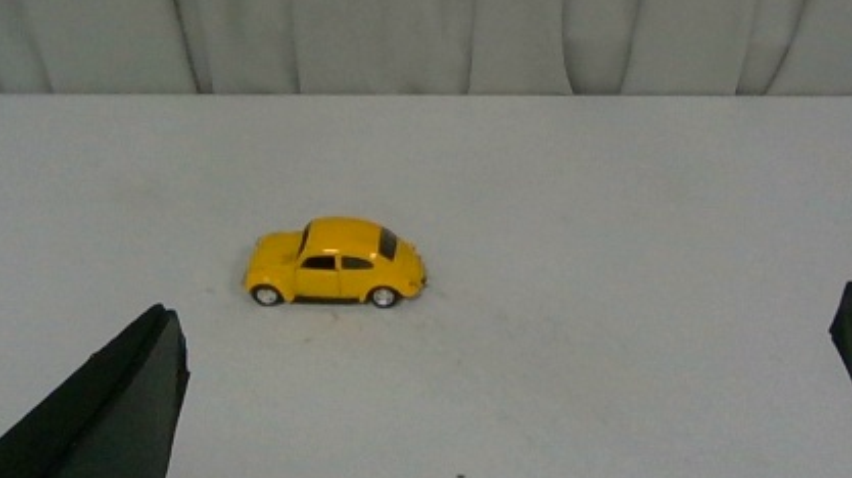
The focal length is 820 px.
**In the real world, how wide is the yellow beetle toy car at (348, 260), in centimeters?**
Something like 4.6 cm.

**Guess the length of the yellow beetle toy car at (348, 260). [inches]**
Looks like 3.8 in.

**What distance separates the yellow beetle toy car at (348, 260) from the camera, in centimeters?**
I'd estimate 43.8 cm.

